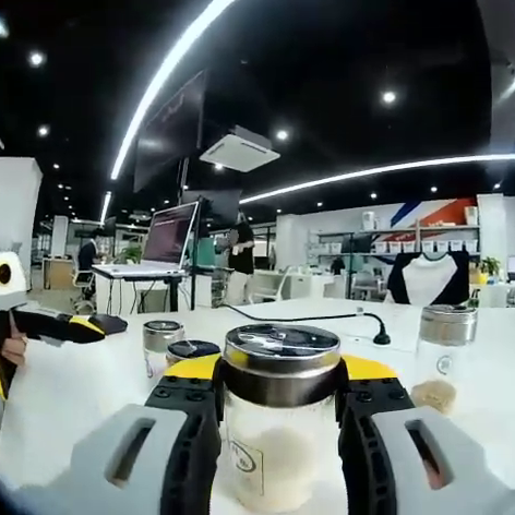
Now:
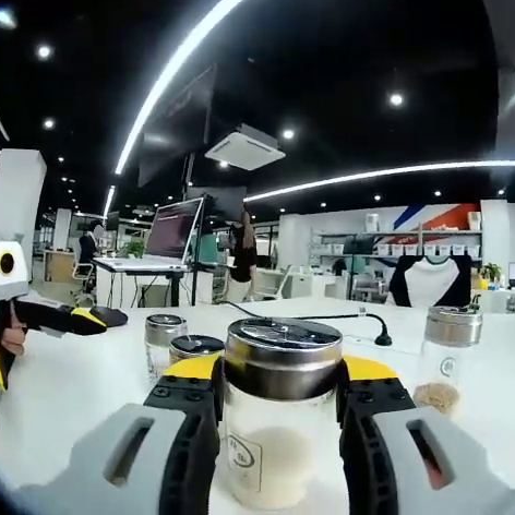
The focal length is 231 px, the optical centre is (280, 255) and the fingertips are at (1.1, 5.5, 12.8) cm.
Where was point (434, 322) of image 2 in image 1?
[428, 321]
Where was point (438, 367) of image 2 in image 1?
[434, 365]
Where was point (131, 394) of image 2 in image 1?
[131, 398]
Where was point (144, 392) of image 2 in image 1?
[144, 395]
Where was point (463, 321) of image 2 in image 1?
[458, 320]
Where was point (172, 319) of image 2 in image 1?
[170, 324]
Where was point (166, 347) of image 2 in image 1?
[164, 353]
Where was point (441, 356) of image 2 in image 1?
[437, 354]
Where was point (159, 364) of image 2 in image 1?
[158, 371]
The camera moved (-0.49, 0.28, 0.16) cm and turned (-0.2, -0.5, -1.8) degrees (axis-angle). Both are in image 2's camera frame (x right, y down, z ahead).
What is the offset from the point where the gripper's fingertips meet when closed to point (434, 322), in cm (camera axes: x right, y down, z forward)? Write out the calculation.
Same point in image 1: (428, 321)
Lens distortion: too large to triangulate
Depth ≈ 14.7 cm
Right of the camera ≈ 12.2 cm
Down from the camera ≈ 5.3 cm
Offset = (right, down, depth) - fingertips = (12.2, 5.3, 14.7) - (1.1, 5.5, 12.8) = (11.1, -0.2, 1.9) cm
Would the fingertips close on that exact spot? no
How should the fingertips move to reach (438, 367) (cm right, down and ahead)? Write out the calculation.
Same point in image 1: (434, 365)
Lens distortion: too large to triangulate
Depth ≈ 13.7 cm
Right of the camera ≈ 12.7 cm
Down from the camera ≈ 9.0 cm
Offset = (right, down, depth) - fingertips = (12.7, 9.0, 13.7) - (1.1, 5.5, 12.8) = (11.6, 3.5, 0.9) cm
Would the fingertips close on that exact spot? no
